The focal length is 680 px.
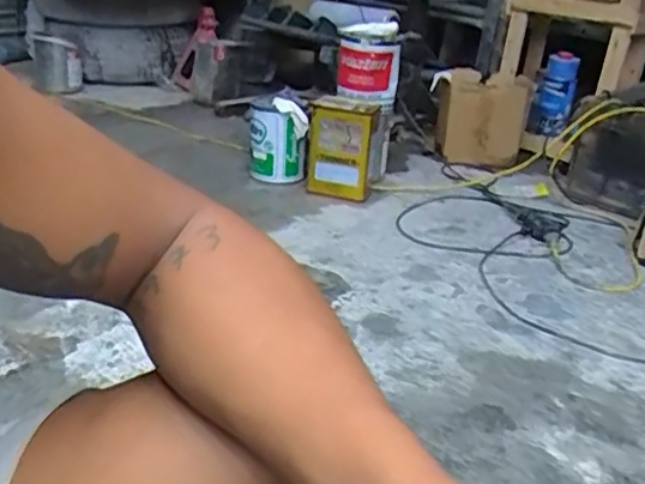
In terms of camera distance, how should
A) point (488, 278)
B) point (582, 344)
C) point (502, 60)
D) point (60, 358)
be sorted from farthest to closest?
point (502, 60) > point (488, 278) > point (582, 344) > point (60, 358)

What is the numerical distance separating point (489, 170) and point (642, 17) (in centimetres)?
55.9

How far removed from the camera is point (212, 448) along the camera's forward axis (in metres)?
0.323

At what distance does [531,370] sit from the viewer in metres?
1.174

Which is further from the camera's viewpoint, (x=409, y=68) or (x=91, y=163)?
(x=409, y=68)

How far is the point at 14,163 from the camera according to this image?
0.899 ft

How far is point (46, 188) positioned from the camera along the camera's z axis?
0.938 feet

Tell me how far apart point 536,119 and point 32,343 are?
1564 millimetres

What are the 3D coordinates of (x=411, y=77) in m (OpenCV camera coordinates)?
(0.286, -0.527, 2.190)

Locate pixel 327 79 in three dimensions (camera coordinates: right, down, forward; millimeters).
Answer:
(19, -561, 2364)

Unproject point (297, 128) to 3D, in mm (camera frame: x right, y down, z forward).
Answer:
(-63, -289, 1744)

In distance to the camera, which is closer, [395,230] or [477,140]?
[395,230]

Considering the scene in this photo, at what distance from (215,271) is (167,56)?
2.310 metres

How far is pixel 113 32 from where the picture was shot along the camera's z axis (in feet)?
8.330

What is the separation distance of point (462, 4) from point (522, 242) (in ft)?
2.920

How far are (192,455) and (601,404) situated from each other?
96.6 centimetres

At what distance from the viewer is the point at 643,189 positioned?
1718 mm

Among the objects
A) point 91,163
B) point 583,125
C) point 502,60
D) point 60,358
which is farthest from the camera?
point 502,60

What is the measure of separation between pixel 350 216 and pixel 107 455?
1417mm

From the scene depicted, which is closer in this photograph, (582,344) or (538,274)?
(582,344)

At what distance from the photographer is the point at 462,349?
1222 mm

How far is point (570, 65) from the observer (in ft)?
6.542

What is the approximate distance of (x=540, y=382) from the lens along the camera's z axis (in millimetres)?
1158
